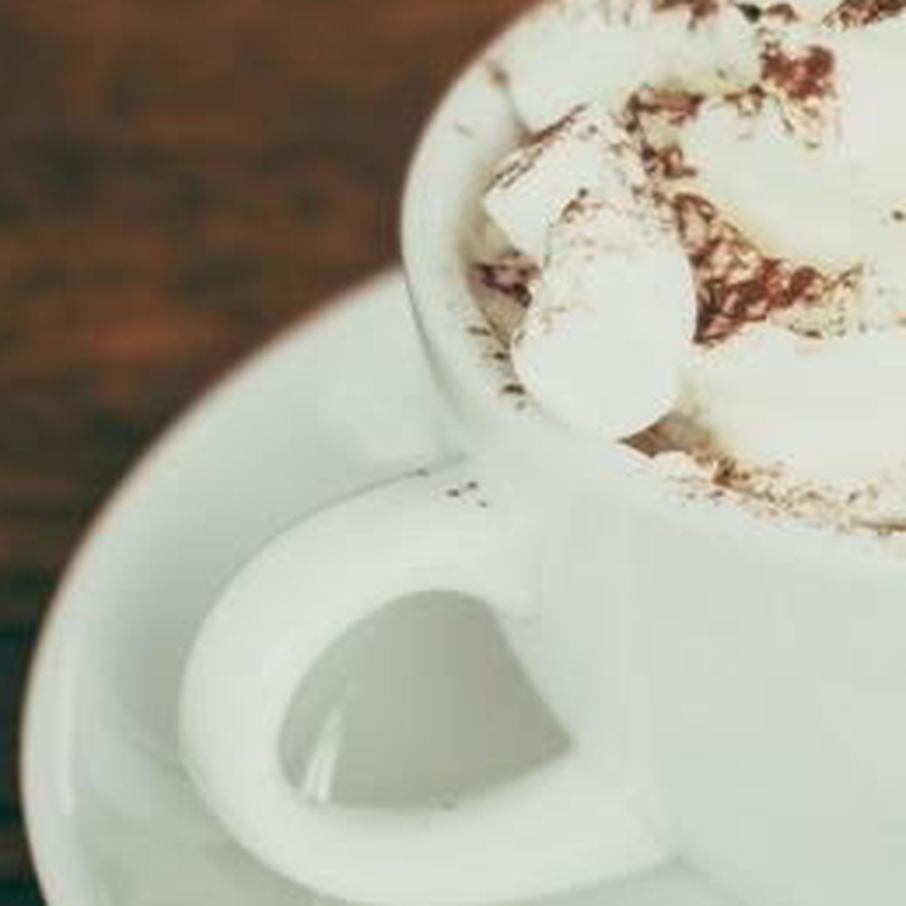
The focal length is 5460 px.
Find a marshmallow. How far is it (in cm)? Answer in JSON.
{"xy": [610, 316], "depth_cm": 38.7}
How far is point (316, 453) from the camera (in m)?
0.453
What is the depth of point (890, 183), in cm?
40.7
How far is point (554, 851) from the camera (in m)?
0.402
